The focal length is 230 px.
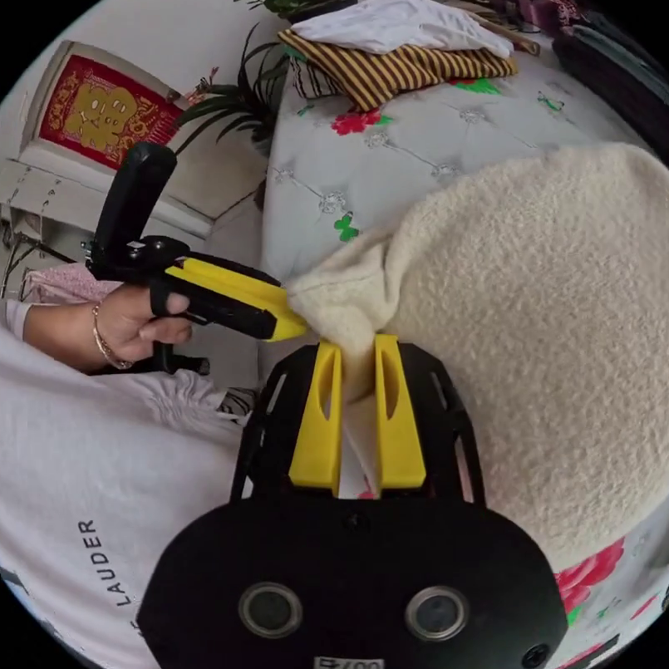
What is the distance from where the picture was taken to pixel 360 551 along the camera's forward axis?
0.120 ft

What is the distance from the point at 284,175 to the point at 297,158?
0.040m

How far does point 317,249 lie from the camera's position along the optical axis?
292 mm

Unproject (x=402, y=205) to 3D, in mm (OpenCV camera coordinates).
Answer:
(79, -155, 248)

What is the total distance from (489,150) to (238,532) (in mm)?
394

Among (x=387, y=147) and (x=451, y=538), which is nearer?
(x=451, y=538)

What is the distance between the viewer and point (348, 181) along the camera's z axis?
0.287m

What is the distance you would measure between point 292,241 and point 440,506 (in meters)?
0.334

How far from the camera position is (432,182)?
0.235m

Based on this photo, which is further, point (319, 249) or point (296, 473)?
point (319, 249)

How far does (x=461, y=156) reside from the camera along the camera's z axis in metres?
0.220

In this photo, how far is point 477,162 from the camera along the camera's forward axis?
210mm

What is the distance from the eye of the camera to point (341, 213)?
284 mm

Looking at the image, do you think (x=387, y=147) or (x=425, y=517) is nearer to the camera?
(x=425, y=517)

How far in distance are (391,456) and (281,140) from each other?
548mm

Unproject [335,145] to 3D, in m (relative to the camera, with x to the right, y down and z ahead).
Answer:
(-0.004, -0.308, 0.309)

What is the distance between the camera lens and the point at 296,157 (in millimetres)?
344
